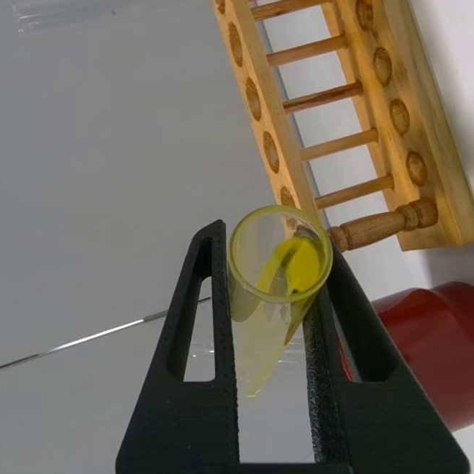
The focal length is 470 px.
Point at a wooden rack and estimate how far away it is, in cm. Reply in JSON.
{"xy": [390, 88], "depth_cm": 24.8}
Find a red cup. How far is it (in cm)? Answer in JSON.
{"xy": [447, 324], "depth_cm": 23.4}
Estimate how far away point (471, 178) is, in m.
0.229
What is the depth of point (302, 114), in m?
0.425
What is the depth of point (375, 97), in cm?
26.5
